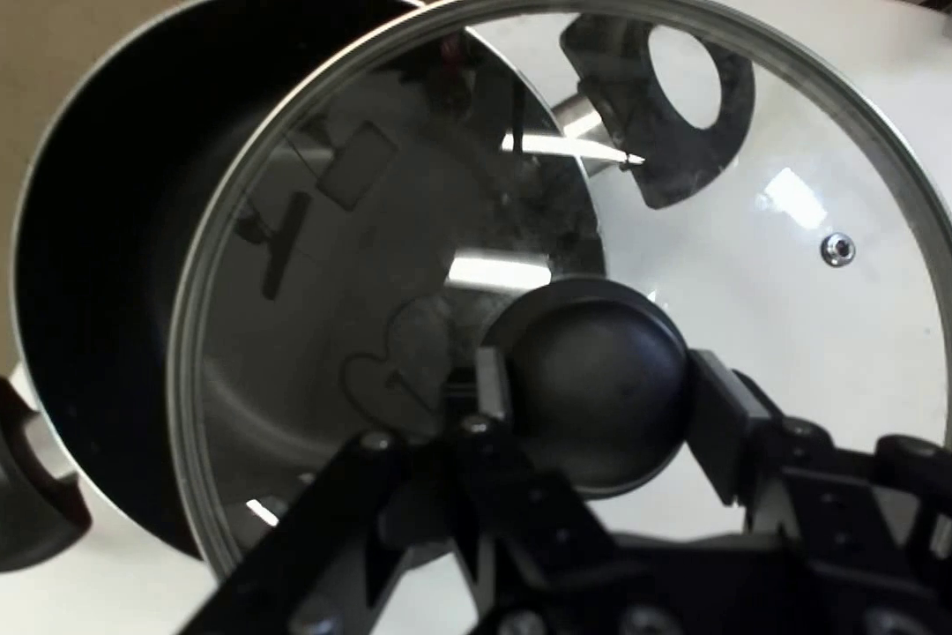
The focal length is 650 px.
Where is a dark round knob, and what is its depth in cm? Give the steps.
Position in the image: (591, 345)
Edge pixels: (563, 280), (634, 487)
Apparent span = √((634 - 563)² + (487 - 280)²) = 219 px
Physical span ≈ 5.6 cm
Depth = focal length · physical span / apparent span = 650 · 5.6 / 219 = 16.6 cm
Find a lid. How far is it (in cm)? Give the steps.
Position in the image: (520, 146)
Edge pixels: (177, 311), (938, 197)
Apparent span = √((938 - 177)² + (311 - 197)²) = 769 px
Physical span ≈ 25.1 cm
Depth = focal length · physical span / apparent span = 650 · 25.1 / 769 = 21.2 cm
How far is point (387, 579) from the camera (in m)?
0.115
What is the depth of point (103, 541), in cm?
39.4
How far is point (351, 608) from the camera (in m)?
0.094
